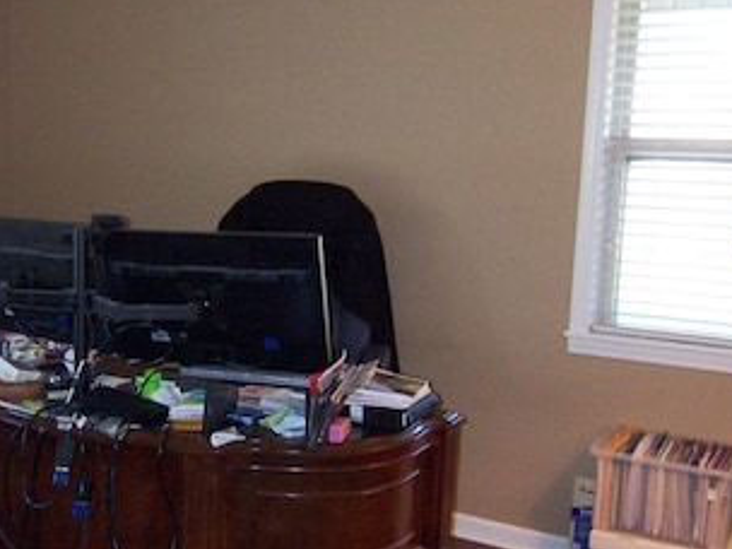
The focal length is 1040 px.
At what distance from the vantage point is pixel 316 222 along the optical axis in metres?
3.51

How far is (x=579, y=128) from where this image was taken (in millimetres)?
3611

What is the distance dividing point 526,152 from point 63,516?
6.73 feet

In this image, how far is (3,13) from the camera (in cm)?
462

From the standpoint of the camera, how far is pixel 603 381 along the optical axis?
12.0 ft

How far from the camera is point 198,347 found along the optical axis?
252 cm

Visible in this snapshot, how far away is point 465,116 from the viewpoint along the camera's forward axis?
3775 millimetres

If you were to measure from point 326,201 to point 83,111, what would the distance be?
159cm

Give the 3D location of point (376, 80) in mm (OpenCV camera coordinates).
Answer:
(31, -714, 3909)

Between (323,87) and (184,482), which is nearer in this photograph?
(184,482)

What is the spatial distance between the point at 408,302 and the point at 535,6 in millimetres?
1123

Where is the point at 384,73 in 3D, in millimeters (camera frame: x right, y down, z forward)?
(58, -737, 3894)

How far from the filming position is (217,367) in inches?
101

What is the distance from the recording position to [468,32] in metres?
3.75

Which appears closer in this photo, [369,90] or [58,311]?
[58,311]

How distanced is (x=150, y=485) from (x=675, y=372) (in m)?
1.94

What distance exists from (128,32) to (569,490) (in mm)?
2566

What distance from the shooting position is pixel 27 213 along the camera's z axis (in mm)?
4751

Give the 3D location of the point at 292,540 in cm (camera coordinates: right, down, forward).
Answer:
(-17, 61, 234)

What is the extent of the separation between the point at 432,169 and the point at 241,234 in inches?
62.6

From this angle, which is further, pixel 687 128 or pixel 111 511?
pixel 687 128
